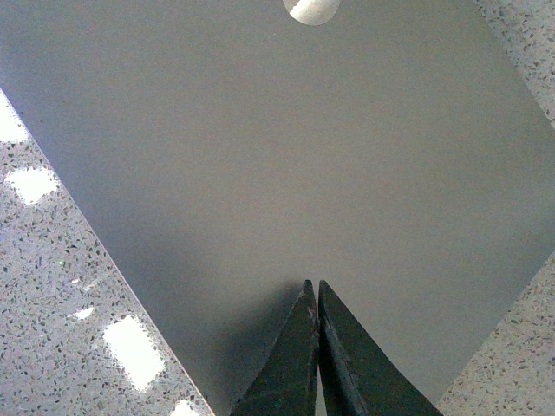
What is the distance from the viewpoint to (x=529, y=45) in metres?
0.196

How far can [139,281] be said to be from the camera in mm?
90

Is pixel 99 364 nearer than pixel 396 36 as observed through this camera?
No

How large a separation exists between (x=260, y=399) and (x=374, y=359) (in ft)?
0.080

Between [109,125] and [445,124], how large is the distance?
0.406 ft

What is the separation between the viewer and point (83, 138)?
9.0cm

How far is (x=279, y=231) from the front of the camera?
0.106 metres

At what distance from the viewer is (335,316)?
81 mm

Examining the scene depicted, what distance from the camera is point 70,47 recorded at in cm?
9.2

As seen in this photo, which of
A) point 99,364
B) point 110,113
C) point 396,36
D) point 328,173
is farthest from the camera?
point 99,364

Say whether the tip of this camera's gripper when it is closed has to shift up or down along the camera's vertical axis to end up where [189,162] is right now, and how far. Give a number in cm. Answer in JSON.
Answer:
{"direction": "up", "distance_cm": 3.7}

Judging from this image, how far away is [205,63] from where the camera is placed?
0.343 ft

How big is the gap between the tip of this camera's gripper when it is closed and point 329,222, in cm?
2.4

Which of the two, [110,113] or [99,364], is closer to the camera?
[110,113]

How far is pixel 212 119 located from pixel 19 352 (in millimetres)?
179

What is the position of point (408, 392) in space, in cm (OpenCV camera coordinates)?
(2.3, 3.2, 6.1)

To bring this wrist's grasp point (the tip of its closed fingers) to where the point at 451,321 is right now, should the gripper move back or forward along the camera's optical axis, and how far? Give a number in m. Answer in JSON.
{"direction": "forward", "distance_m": 0.027}

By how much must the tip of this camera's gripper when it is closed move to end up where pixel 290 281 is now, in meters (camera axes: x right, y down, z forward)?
(-0.004, -0.002, 0.004)

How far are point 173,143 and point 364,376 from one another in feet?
0.250

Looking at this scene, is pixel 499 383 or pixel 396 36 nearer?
pixel 396 36

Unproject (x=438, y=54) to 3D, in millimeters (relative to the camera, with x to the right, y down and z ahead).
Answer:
(69, -68, 147)

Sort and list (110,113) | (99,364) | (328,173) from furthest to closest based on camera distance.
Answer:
(99,364) > (328,173) > (110,113)

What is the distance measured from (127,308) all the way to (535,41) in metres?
0.274

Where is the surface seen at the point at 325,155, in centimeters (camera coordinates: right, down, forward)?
(1.6, -1.9, 11.5)

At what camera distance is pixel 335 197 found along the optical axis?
0.114 meters

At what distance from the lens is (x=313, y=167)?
0.112 m

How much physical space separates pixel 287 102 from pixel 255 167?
0.025 meters
